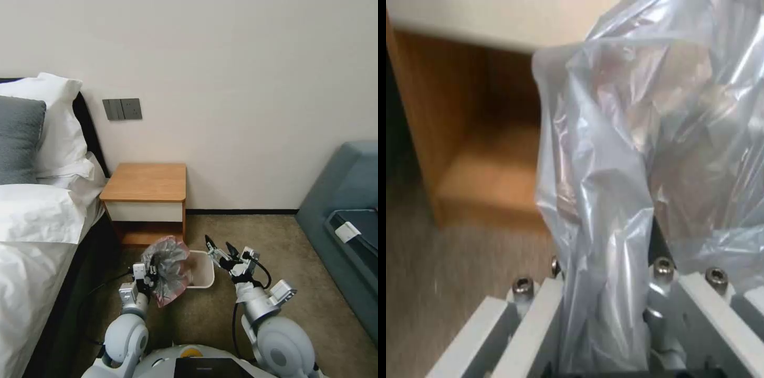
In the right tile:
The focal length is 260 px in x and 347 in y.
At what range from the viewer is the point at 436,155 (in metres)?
0.44

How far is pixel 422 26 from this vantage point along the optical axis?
1.019 ft

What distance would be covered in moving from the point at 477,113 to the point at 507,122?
0.07 m

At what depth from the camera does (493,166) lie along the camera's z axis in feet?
1.65

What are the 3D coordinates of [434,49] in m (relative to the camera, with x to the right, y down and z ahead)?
(-0.215, -0.160, 0.397)

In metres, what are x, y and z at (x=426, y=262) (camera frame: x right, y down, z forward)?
(-0.255, 0.095, 0.446)

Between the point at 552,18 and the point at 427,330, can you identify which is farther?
the point at 427,330

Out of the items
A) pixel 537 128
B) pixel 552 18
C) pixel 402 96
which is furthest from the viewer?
pixel 537 128

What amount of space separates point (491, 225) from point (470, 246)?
47mm

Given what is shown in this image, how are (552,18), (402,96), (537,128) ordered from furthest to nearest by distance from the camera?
(537,128), (402,96), (552,18)

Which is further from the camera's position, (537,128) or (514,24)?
(537,128)

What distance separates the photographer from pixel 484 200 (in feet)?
1.50

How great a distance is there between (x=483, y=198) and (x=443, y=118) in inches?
4.82

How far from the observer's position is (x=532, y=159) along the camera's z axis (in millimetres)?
533

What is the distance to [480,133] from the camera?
55.5 centimetres

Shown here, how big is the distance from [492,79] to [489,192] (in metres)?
0.28

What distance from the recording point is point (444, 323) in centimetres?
39.6

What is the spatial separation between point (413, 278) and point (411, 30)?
28.8cm

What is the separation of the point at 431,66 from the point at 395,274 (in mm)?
261

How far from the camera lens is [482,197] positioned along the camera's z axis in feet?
1.50

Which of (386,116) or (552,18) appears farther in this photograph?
(386,116)

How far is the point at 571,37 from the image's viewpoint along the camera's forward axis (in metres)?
0.30

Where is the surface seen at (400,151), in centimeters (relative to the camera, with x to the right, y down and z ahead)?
(-37.2, -6.1, 55.7)
